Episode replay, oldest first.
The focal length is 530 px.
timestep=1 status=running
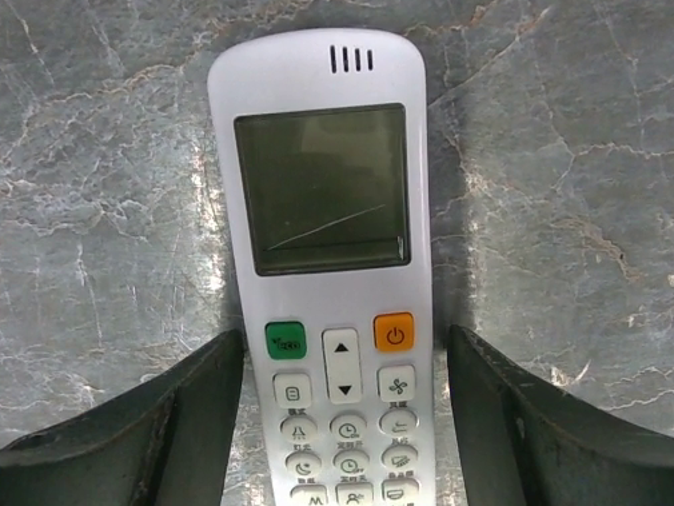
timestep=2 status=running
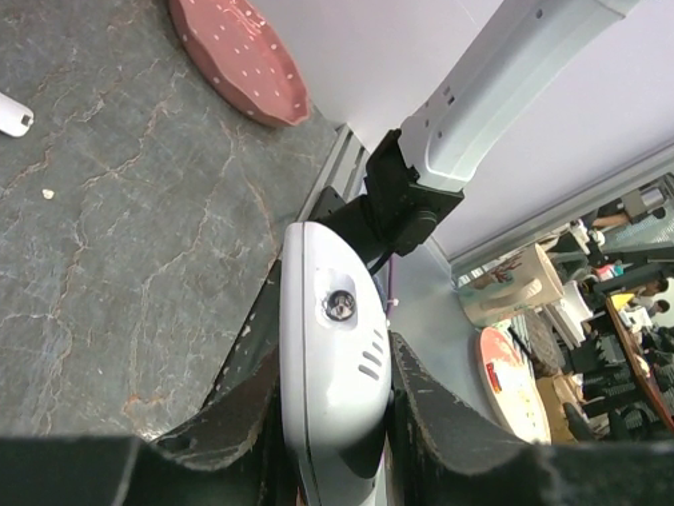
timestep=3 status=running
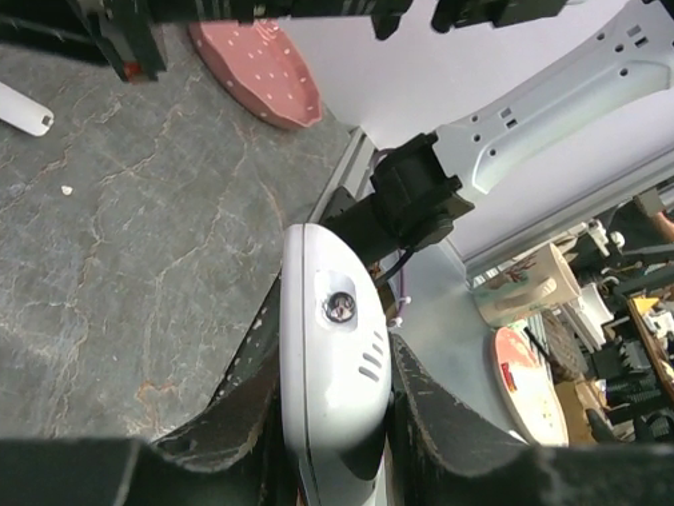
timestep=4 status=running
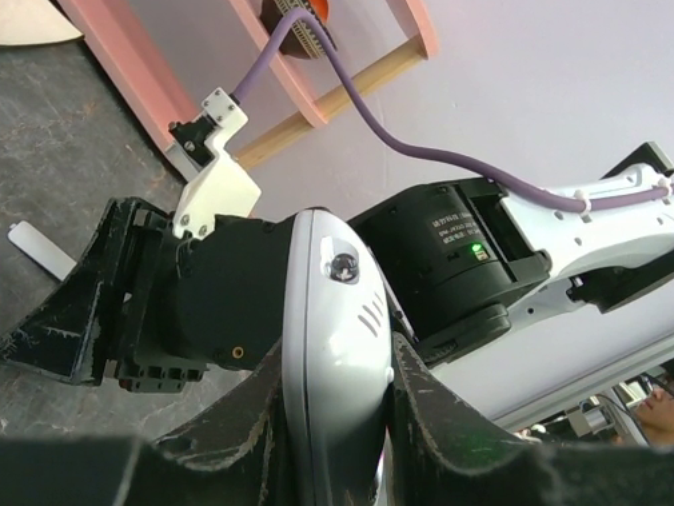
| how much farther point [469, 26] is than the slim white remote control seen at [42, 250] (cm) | 40.1 |
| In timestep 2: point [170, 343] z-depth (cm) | 32.8 |
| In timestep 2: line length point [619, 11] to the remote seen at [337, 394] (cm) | 34.9 |
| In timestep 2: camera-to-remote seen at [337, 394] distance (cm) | 8.3 |
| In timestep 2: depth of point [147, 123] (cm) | 41.5 |
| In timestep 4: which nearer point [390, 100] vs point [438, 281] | point [438, 281] |
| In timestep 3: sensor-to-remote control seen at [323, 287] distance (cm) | 9.1 |
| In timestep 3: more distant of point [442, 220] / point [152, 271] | point [442, 220] |
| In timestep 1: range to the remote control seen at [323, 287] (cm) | 12.6 |
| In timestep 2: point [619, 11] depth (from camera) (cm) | 32.7 |
